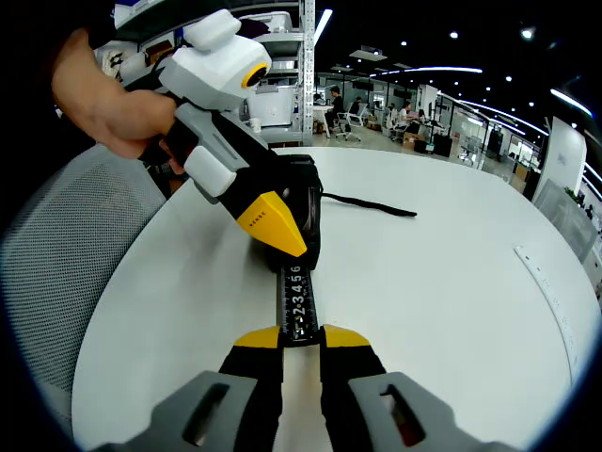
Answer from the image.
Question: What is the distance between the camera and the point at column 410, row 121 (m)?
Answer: 3.982 m.

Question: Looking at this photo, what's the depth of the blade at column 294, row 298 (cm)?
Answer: 13.6 cm.

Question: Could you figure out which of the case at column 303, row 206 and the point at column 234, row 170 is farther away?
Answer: The case at column 303, row 206.

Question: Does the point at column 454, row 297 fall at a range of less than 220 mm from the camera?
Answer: Yes.

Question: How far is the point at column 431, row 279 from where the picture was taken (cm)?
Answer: 16.1 cm.

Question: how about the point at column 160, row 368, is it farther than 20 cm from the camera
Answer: No.

